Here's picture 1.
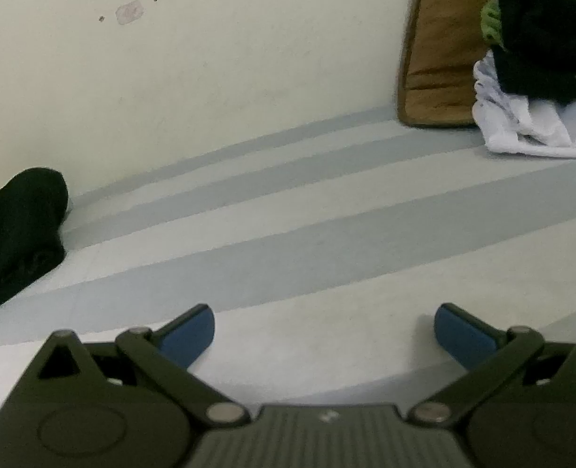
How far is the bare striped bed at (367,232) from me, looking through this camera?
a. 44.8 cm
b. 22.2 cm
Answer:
b
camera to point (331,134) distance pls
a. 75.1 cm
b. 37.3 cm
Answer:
b
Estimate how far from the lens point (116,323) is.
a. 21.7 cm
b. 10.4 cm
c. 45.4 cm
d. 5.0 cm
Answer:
a
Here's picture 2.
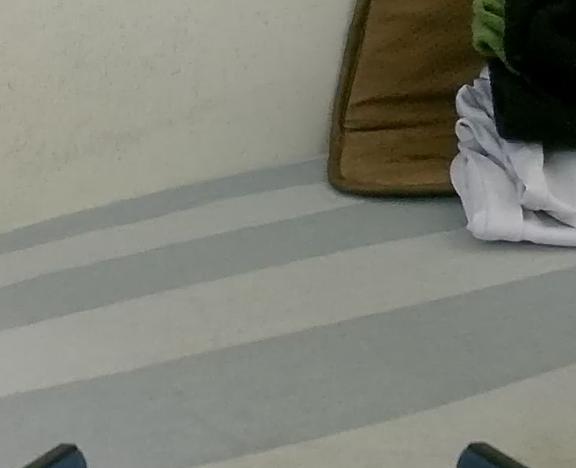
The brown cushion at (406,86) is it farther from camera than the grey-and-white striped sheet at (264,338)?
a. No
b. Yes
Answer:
b
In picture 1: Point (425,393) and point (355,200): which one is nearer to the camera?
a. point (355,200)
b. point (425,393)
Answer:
b
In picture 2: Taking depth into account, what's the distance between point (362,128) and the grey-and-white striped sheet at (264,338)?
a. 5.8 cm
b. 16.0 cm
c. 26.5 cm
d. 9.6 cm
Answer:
c
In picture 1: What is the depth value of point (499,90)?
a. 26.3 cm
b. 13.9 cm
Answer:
a
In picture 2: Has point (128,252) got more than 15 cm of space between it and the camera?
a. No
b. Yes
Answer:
b
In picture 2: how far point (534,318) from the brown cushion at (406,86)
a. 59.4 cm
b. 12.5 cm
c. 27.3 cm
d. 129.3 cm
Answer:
c
